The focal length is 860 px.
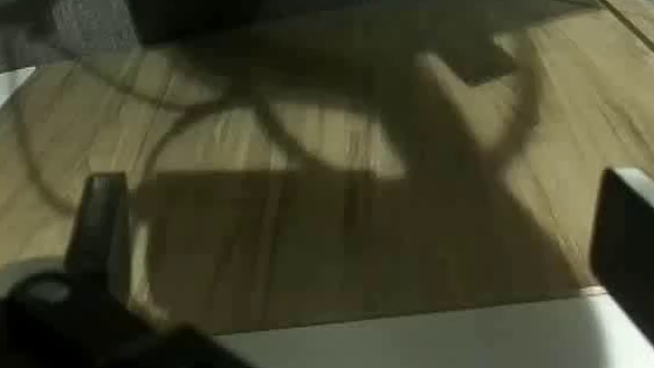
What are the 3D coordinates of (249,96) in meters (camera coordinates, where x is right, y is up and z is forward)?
(-0.108, 0.122, 1.191)

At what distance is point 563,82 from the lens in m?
1.02

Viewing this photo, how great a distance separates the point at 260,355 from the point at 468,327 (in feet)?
0.53

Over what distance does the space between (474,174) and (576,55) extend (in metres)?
0.31

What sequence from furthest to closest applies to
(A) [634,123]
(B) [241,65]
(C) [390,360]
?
(B) [241,65]
(A) [634,123]
(C) [390,360]

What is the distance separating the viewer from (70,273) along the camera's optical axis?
4.54 inches

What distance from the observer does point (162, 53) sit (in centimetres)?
146.2

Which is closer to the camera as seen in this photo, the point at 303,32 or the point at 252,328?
the point at 252,328

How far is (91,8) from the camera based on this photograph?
1.50 metres

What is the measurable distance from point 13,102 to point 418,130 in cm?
75.5

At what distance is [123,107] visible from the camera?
1259 millimetres

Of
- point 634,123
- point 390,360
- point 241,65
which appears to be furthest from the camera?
point 241,65

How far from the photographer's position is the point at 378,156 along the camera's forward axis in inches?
37.48

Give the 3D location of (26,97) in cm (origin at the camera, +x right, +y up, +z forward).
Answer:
(-51.2, 14.5, 140.7)

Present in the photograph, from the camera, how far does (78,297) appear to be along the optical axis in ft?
0.36

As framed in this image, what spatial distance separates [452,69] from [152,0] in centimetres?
62.0

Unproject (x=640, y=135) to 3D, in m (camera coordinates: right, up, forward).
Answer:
(0.300, 0.049, 0.879)

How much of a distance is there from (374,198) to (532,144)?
0.17 m

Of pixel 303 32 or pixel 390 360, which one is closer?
pixel 390 360

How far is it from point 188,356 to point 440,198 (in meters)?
0.76

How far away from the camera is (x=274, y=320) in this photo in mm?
722

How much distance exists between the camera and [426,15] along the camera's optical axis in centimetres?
135.0
